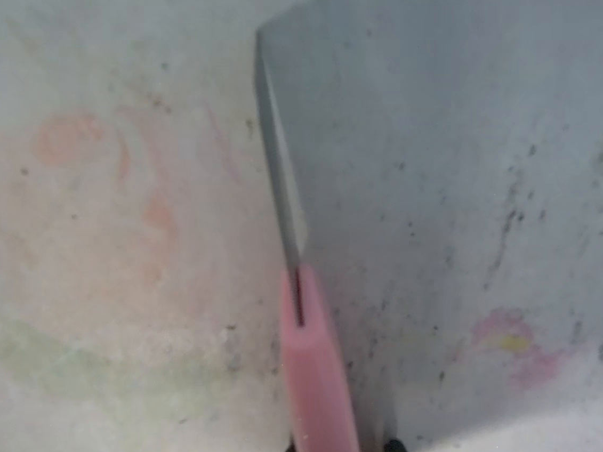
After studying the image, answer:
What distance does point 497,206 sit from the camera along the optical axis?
70mm

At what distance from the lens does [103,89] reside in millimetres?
67

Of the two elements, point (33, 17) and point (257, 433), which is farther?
point (257, 433)

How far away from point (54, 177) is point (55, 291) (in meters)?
0.023

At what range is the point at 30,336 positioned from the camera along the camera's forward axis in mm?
83

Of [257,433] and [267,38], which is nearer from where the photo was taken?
[267,38]

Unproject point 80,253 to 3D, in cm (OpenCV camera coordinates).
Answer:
(-4.3, 0.6, 7.7)

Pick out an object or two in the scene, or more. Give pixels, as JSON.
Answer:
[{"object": "handle", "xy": [319, 391]}]

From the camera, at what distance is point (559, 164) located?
0.067m

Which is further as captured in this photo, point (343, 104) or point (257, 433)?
point (257, 433)

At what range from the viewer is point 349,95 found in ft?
0.215

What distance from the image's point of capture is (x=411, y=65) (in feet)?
0.208

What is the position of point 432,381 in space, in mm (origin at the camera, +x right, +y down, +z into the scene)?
(33, 37, 84)

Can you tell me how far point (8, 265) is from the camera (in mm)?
78

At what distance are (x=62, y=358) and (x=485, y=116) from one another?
0.101m

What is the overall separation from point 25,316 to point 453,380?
0.321 ft

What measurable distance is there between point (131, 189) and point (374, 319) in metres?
0.055

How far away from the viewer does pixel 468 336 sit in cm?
8.0
